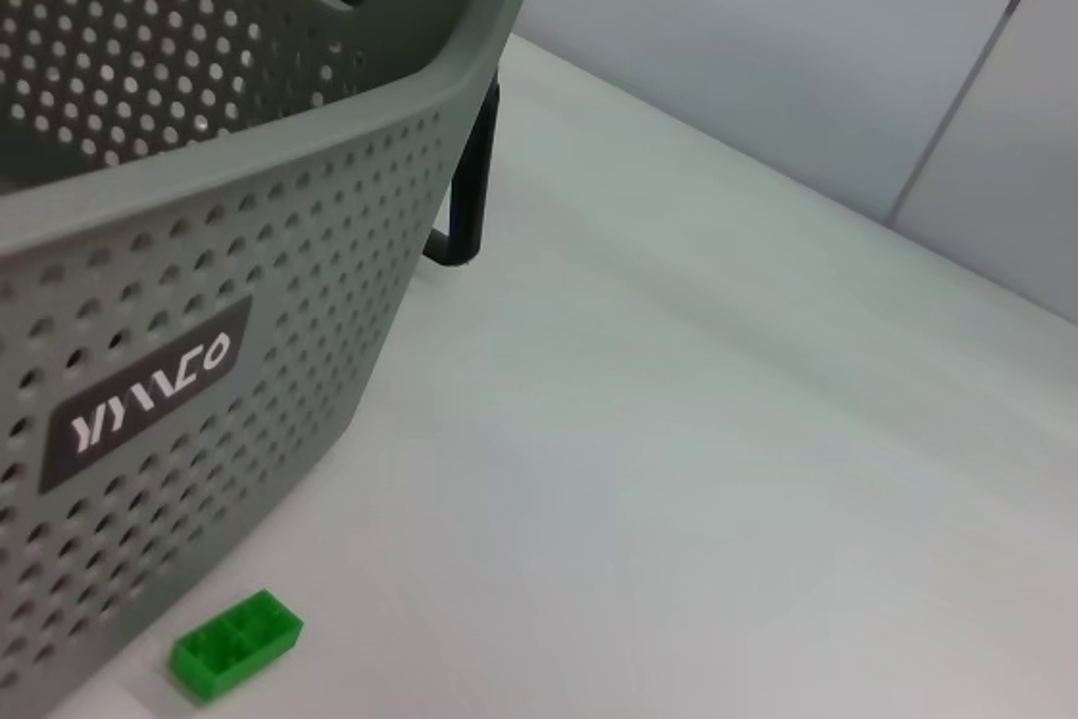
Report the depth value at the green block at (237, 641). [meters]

0.309 m.

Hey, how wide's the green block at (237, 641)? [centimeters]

roughly 1.8 cm

